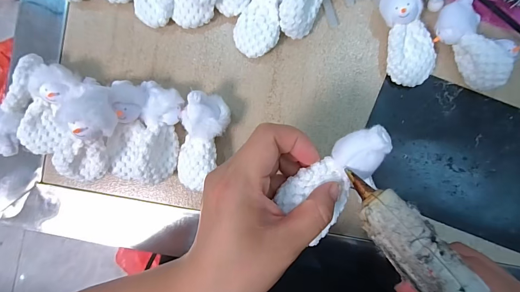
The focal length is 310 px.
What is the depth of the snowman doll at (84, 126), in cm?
26.0
